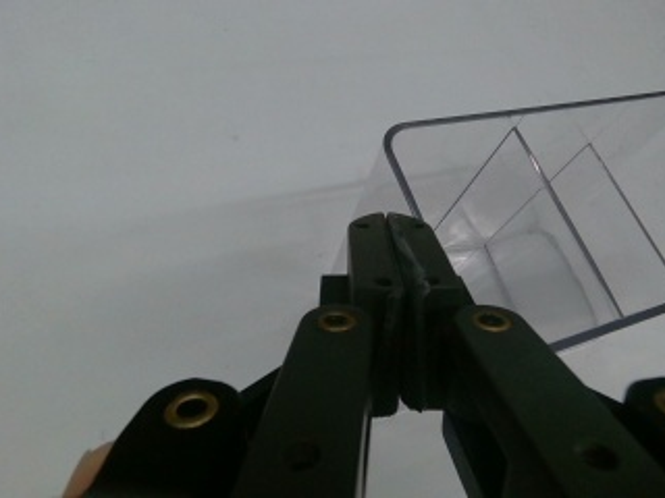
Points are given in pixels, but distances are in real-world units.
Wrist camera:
measured distance point [537, 237] to point [346, 191] - 4.0 inches.
point [589, 32] distance from viewpoint - 12.5 inches.
point [589, 351]-point [121, 372] closer to camera - Point [121, 372].
depth at point [346, 191] - 8.7 inches.
front-most of point [537, 237], point [5, 349] - Point [5, 349].
point [420, 75] observed depth - 10.4 inches.
est. distance point [5, 349] to point [589, 32] - 15.4 inches.
